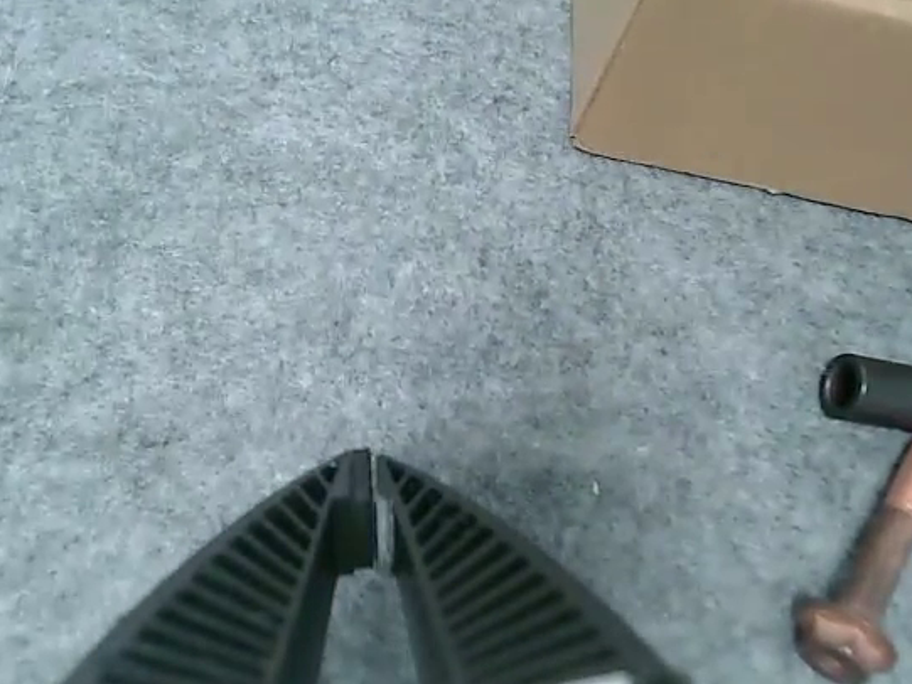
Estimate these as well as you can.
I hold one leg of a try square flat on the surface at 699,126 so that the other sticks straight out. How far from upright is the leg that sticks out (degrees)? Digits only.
90
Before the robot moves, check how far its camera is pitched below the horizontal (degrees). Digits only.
61
